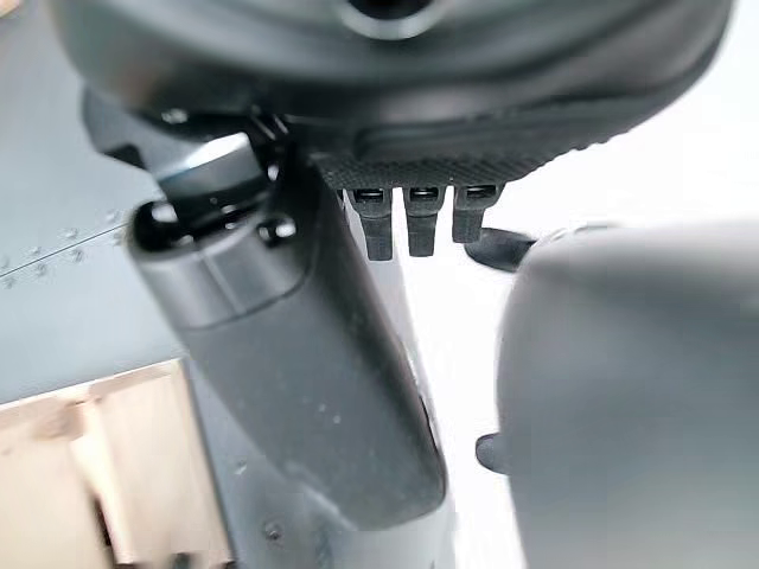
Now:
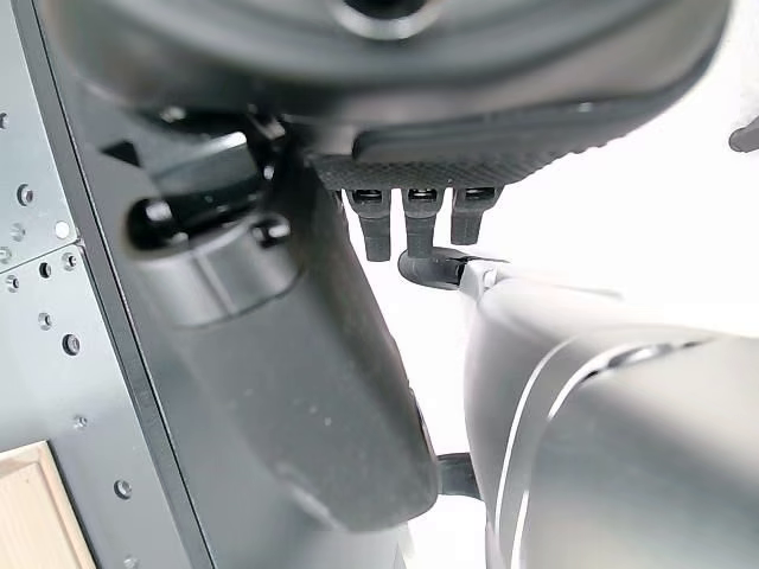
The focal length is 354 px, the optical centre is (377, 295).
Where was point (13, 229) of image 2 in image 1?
hidden
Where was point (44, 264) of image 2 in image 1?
hidden
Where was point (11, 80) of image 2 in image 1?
hidden
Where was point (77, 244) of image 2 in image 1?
hidden
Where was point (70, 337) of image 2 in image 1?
hidden
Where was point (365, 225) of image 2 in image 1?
on the gripper
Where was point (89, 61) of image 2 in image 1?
on the gripper
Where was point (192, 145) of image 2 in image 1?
moved
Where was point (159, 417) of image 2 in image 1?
hidden
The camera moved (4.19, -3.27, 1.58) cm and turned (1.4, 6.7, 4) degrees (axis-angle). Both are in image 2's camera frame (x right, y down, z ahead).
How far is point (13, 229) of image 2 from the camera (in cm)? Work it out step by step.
Same point in image 1: hidden, so can't triangulate
Depth ≈ 19.4 cm
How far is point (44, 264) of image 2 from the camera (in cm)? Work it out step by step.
Same point in image 1: hidden, so can't triangulate
Depth ≈ 20.3 cm
